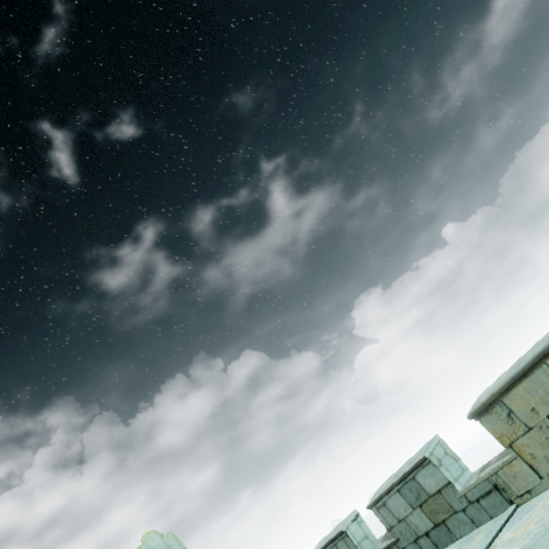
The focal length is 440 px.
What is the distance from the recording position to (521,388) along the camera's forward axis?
6.10 meters

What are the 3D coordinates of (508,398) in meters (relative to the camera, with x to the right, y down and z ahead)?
(3.50, 1.89, 6.26)

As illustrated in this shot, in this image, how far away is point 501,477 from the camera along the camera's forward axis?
6.53m

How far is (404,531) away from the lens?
8.20m

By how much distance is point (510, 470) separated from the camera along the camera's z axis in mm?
6410

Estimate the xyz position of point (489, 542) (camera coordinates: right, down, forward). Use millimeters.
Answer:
(3044, 3817, 5734)

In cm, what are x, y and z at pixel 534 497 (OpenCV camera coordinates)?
(394, 341, 618)

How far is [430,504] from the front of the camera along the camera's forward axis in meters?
7.61

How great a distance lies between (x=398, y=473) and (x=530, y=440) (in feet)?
10.3

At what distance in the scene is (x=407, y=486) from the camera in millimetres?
7942

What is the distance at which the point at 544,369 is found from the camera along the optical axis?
19.1 ft

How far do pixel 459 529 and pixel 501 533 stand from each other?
5.27 ft

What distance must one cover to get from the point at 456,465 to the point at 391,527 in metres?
2.18

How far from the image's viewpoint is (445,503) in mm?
7355

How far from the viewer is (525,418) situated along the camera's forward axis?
6118 millimetres

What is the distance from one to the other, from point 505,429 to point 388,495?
3.15 m
